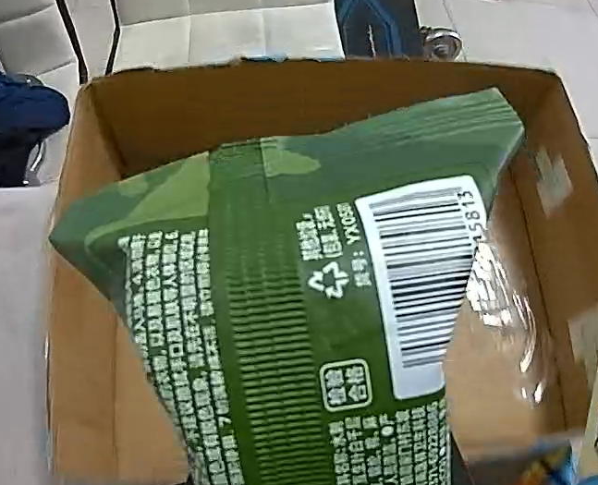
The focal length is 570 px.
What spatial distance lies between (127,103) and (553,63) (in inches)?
52.25

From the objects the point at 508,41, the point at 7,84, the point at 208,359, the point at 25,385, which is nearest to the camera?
the point at 208,359

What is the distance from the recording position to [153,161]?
0.38 meters

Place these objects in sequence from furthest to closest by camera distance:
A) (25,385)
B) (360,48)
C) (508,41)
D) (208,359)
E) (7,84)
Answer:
(508,41) → (360,48) → (7,84) → (25,385) → (208,359)

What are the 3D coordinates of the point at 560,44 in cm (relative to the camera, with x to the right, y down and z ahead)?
(70.1, -55.1, 137.6)

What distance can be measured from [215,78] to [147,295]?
261mm

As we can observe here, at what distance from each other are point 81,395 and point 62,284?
0.06m

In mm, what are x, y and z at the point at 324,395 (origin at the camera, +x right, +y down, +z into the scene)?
(3, 20, 74)

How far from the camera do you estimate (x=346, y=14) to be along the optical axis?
117.1 centimetres

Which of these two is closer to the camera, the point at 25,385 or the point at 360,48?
the point at 25,385

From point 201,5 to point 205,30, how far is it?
4.6cm

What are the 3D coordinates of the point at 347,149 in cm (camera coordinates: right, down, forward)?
(0.8, -1.5, 9.0)

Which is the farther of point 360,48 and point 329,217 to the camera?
point 360,48

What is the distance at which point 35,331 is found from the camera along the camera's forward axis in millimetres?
339

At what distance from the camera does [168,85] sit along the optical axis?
317mm

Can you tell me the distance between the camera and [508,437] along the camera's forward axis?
31.9 centimetres

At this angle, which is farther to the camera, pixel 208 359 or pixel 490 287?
pixel 490 287

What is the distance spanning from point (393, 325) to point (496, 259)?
322 mm

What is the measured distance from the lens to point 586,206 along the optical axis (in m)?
0.32

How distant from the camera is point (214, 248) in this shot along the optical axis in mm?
79

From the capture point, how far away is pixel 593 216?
0.31 metres

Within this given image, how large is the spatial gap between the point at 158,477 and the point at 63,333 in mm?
102

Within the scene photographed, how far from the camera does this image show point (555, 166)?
1.142ft
